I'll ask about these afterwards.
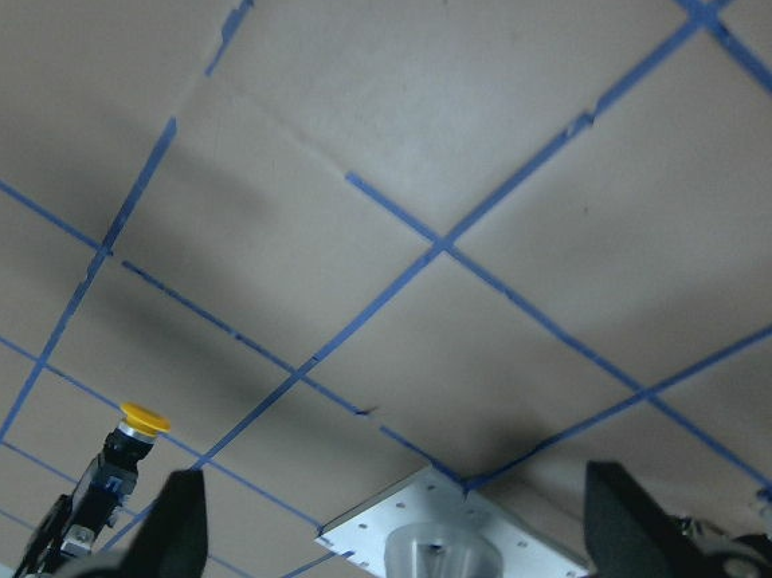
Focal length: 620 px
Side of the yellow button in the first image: left.
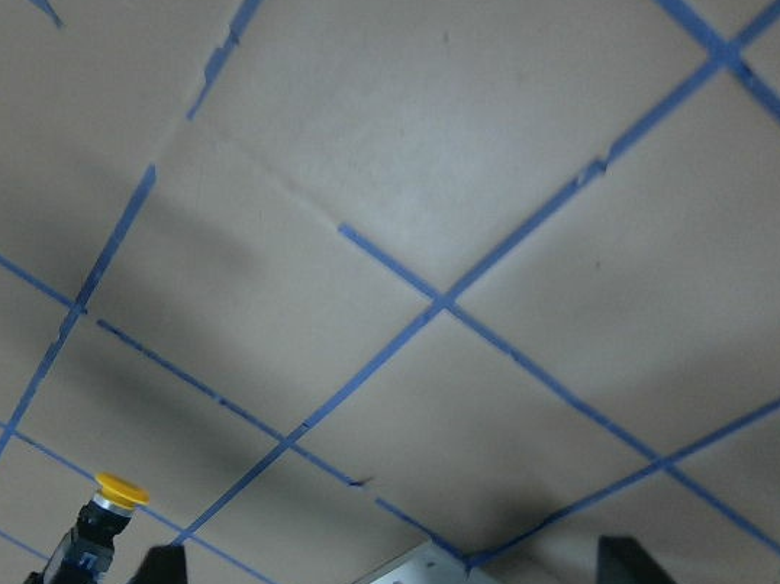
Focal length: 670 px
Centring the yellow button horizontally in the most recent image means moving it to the right.
